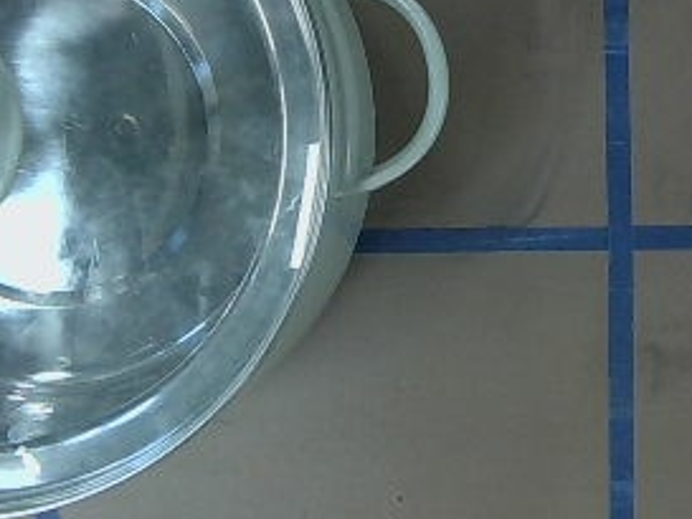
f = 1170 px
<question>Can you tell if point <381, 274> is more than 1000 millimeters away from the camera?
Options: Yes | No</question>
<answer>No</answer>
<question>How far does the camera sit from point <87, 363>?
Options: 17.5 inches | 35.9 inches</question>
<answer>17.5 inches</answer>
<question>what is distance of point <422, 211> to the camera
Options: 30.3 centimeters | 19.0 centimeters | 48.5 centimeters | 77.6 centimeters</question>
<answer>48.5 centimeters</answer>
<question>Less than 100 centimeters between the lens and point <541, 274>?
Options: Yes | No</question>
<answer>Yes</answer>
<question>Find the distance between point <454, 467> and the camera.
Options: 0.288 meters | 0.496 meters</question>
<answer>0.496 meters</answer>
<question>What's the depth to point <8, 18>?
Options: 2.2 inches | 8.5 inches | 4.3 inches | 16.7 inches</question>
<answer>16.7 inches</answer>
